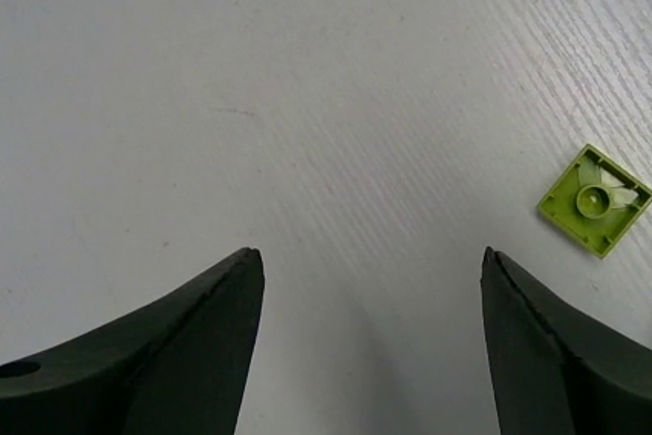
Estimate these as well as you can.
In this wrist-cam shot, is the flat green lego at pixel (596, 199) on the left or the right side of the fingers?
right
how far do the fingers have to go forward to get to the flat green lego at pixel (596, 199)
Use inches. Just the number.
2.5
